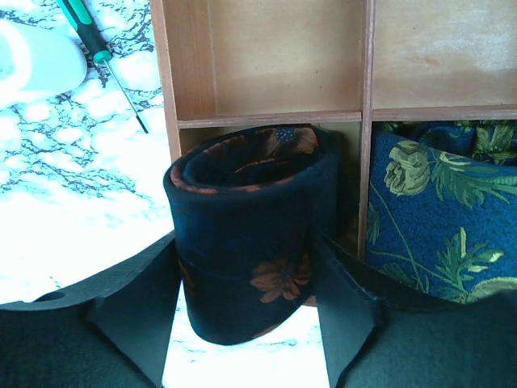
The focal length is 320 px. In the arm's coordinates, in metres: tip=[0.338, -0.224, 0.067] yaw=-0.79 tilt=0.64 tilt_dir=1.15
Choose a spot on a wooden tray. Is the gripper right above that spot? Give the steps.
Wooden tray: at (243, 62)
Going straight down, the gripper lands at: (246, 238)
Error right in the image ≈ -0.015 m
Error up in the image ≈ 0.083 m
Image right, in the arm's axes = (cos(yaw), sin(yaw)) = (cos(-0.79), sin(-0.79)) = (0.704, -0.710)
Image up, in the arm's axes = (-sin(yaw), cos(yaw)) = (0.710, 0.704)
Move = error right * image right + error up * image up = -0.015 * (0.704, -0.710) + 0.083 * (0.710, 0.704) = (0.048, 0.069) m
Goal = tip + move = (0.338, -0.224) + (0.048, 0.069) = (0.386, -0.155) m
Length of the move = sqrt(0.048^2 + 0.069^2) = 0.084 m
Lined up (within 0.02 m)? 0.084 >= 0.02, so no
